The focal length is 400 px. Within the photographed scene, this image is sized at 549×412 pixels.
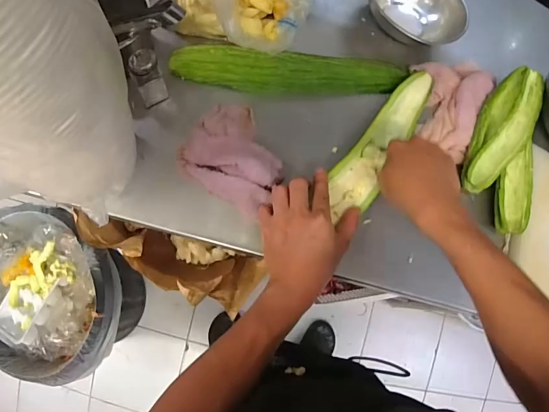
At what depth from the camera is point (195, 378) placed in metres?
0.35

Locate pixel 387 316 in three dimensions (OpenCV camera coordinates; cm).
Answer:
(39.7, 38.5, 133.2)

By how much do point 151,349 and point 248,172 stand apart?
99.7cm

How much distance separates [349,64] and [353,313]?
1.02 m

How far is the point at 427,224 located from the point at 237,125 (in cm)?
26.2

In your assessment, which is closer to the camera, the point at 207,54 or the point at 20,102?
the point at 20,102

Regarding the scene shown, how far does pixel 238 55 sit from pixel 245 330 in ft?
1.15

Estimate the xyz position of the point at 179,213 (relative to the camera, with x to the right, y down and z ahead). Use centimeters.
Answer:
(-11.9, 0.8, 49.4)

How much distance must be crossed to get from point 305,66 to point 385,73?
0.12 m

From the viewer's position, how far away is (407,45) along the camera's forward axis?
0.59m

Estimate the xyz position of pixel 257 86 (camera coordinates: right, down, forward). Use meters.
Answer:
(-0.024, -0.164, 0.531)

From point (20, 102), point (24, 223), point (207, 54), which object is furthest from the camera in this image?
point (24, 223)

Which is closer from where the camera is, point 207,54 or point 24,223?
point 207,54

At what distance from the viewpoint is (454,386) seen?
130.5cm

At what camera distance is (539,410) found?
0.855ft

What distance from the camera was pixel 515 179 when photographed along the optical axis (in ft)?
1.71

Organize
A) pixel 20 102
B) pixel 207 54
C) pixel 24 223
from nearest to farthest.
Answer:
pixel 20 102
pixel 207 54
pixel 24 223

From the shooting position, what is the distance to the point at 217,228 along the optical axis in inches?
19.35

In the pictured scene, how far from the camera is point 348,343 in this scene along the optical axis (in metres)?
1.32

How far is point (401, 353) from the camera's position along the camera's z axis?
1336 mm

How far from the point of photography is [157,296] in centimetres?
128.8

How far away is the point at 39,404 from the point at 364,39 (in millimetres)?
1470
